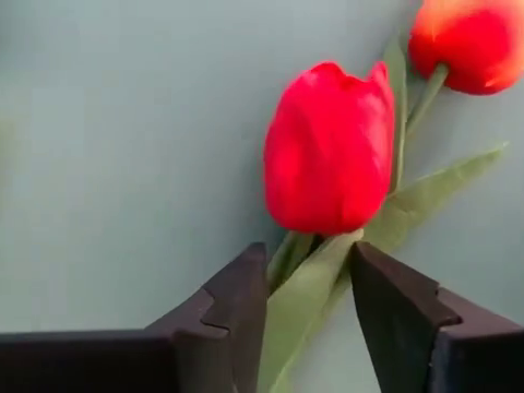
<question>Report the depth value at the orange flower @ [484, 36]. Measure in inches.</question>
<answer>3.6 inches</answer>
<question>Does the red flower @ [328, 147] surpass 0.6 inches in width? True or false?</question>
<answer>true</answer>
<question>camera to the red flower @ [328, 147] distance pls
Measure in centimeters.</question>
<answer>8.4 centimeters</answer>
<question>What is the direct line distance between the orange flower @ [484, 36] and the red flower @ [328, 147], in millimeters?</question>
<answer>51 millimeters</answer>
